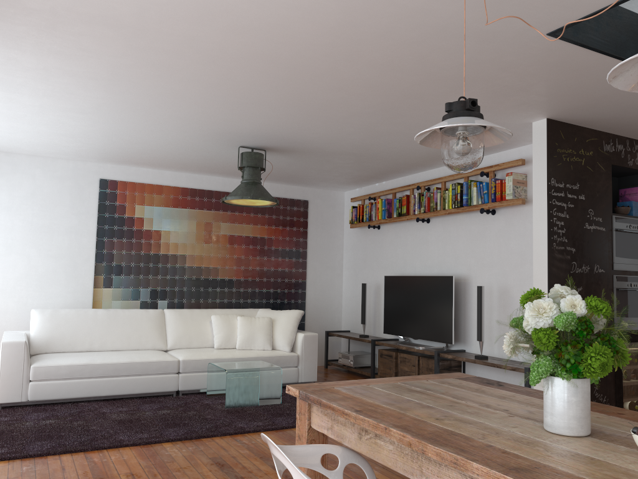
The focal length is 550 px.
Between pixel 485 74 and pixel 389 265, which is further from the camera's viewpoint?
pixel 389 265

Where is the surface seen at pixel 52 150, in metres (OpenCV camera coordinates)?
(-2.87, -0.95, 5.94)

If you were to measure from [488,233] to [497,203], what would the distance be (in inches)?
15.8

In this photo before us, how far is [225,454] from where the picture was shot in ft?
12.1

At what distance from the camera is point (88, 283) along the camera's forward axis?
6402 millimetres

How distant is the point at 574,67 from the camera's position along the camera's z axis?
3.35 meters

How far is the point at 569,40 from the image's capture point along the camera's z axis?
117 inches

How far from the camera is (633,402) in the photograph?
4672 millimetres

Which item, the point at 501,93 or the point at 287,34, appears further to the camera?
the point at 501,93

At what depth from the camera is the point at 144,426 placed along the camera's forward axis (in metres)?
4.29

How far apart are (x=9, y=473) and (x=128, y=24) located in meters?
2.66

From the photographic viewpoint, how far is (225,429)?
14.0 ft

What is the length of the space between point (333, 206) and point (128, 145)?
3.26 meters

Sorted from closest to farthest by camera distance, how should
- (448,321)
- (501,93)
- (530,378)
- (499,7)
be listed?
(530,378) < (499,7) < (501,93) < (448,321)

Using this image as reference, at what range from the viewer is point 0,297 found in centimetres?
598

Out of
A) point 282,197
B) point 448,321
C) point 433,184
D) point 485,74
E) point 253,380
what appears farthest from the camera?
point 282,197

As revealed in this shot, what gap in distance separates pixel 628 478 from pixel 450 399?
0.86 metres

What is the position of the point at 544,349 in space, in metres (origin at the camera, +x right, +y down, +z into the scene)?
(0.68, 0.33, 1.67)

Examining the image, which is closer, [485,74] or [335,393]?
[335,393]

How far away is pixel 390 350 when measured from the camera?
6.48 metres

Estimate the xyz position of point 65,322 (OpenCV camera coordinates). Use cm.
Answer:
(-254, 83, 554)

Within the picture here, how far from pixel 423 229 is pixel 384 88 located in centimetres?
294

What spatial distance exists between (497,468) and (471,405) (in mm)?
699
